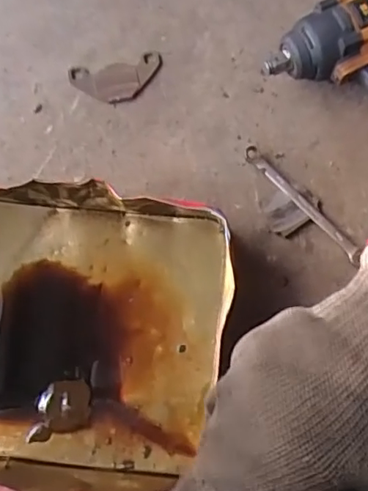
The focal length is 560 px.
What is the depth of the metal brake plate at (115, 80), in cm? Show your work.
Edges: (70, 82), (161, 64)
Actual size across the view ≈ 8.5 cm
Size in the image = √((161 − 70)² + (82 − 64)²) = 93 px
Distance = focal length × actual size ÷ size in the image = 560 × 8.5 ÷ 93 = 51.2 cm
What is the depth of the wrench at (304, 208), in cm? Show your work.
Edges: (246, 148), (359, 259)
Actual size across the view ≈ 13.6 cm
Size in the image = √((359 − 246)² + (259 − 148)²) = 158 px
Distance = focal length × actual size ÷ size in the image = 560 × 13.6 ÷ 158 = 48.2 cm
